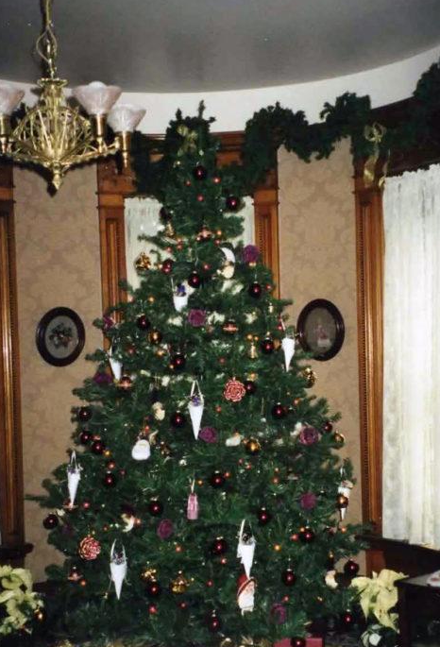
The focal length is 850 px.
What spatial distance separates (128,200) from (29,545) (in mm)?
2800

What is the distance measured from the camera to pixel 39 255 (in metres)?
6.68

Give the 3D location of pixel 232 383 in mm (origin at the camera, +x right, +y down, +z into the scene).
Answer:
(66, 308, 4364)

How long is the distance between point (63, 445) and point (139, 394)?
2183 millimetres

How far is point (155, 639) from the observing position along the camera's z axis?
4307mm

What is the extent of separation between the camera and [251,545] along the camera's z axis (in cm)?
412

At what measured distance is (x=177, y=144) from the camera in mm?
6299

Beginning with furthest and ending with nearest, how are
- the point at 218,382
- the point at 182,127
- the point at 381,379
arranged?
the point at 381,379 → the point at 182,127 → the point at 218,382

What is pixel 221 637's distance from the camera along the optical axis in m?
4.55

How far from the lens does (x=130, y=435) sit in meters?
4.60

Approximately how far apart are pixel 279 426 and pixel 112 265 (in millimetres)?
2609

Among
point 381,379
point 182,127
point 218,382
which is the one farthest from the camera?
point 381,379

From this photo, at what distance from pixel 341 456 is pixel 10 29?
146 inches

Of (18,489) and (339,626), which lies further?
(18,489)

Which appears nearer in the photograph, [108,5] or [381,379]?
[108,5]

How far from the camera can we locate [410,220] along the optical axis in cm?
606

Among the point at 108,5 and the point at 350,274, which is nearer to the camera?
the point at 108,5

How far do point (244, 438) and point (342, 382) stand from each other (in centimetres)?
223

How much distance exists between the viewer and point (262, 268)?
187 inches

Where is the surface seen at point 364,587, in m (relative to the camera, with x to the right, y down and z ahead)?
(0.92, 1.66, 5.23)

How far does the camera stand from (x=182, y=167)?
4800 mm

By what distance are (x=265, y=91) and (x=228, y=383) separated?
311cm

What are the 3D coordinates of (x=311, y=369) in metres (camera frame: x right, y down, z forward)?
(0.51, 0.26, 4.72)
